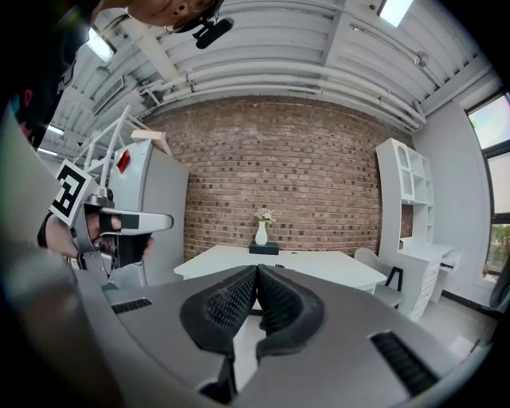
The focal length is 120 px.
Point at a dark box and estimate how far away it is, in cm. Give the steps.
Pixel: (272, 249)
Edges: (249, 247), (278, 248)
Size in the image = sqrt((278 - 249)^2 + (248 - 247)^2) = 29 px
Physical size: about 24.8 cm
Distance = focal length * physical size / size in the image = 120 * 24.8 / 29 = 102.6 cm
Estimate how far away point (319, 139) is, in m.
1.158
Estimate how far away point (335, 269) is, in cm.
67.0
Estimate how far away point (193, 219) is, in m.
1.211
